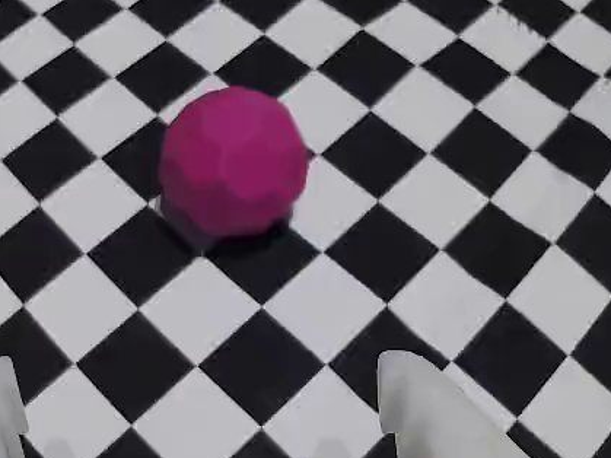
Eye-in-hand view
the point at column 522, row 447 observed depth: 167 mm
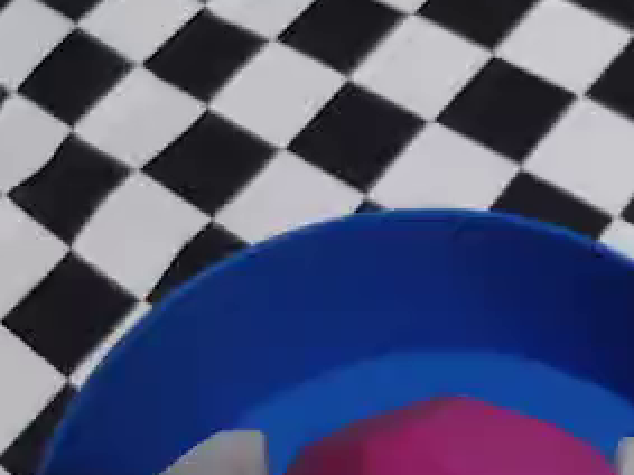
the point at column 373, row 469 observed depth: 95 mm
